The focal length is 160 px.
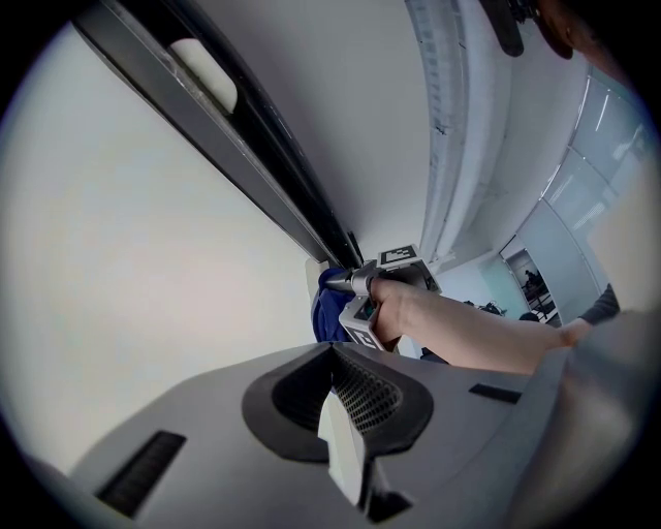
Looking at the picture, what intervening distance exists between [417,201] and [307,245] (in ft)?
1.146

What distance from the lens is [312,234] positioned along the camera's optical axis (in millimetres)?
218

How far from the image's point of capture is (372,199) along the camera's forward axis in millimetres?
380

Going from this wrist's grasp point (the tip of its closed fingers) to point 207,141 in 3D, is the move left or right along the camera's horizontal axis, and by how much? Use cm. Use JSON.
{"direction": "left", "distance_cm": 15.3}

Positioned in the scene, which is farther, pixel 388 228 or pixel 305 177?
pixel 388 228

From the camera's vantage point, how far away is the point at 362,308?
0.714 ft

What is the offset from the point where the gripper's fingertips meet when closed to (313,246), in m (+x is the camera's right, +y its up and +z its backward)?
(-0.046, 0.096, -0.240)

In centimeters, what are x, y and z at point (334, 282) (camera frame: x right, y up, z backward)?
(0.8, -3.3, -29.1)

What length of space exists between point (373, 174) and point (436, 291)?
277 millimetres

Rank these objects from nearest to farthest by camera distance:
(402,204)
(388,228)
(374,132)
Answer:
(374,132)
(402,204)
(388,228)

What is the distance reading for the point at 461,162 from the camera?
0.486 meters

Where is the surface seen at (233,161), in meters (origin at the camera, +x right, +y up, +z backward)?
(-0.122, 0.132, -0.158)

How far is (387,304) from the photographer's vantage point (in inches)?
7.66

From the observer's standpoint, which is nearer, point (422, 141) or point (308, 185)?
point (308, 185)

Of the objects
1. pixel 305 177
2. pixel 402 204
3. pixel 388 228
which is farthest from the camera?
pixel 388 228

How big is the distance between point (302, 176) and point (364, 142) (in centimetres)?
18.9

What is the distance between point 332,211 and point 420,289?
166 mm

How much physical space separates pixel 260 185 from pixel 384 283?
0.223m

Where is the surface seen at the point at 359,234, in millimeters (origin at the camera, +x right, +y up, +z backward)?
(96, 100, -489)

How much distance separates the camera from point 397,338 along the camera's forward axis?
0.648ft

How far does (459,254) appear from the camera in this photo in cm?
335.4

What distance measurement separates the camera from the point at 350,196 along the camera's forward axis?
36.2 cm

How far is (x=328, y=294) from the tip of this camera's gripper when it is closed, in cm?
18.3

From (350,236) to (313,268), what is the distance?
16.6 cm

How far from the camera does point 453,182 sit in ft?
1.936
